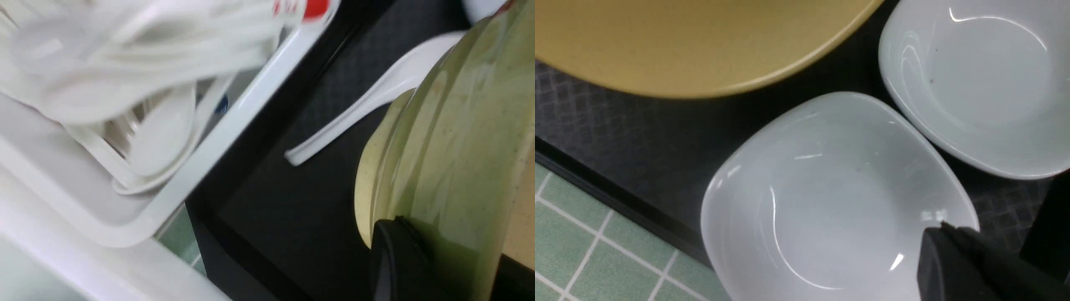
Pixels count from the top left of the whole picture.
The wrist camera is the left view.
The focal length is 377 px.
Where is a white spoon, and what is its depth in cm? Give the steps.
Position in the image: (367, 104)
Edges: (294, 166), (459, 30)
Size in the image = sqrt((459 - 294)^2 + (166 - 30)^2) = 214 px
Real size: about 16.6 cm
Depth = focal length * real size / size in the image = 377 * 16.6 / 214 = 29.2 cm
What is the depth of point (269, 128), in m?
0.307
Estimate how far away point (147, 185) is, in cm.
29.2
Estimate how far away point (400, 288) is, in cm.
8.8
